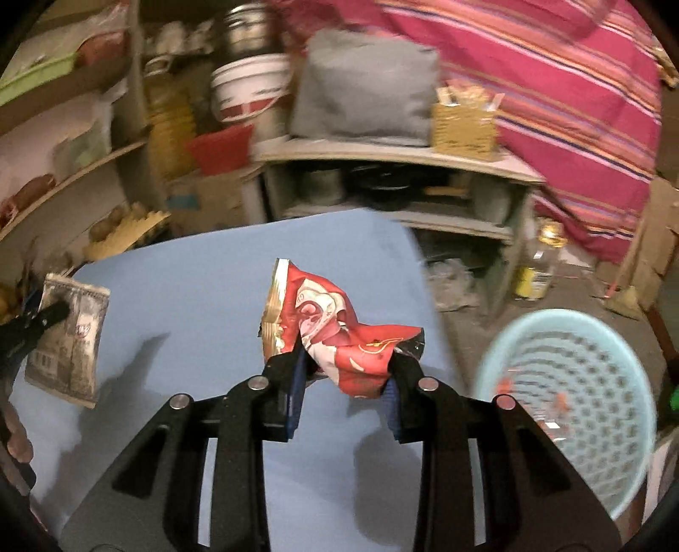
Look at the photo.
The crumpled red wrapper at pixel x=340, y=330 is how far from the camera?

0.10 meters

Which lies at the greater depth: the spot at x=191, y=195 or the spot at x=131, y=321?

the spot at x=191, y=195

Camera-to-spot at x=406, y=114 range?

0.58 meters

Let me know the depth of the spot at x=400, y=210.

0.76 meters

